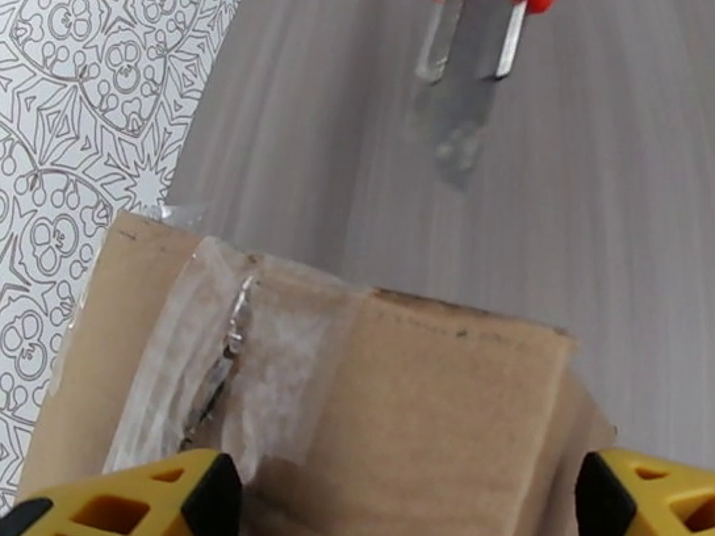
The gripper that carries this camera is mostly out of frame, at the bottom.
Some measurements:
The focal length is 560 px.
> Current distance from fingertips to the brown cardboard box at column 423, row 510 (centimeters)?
About 0.9 centimeters.
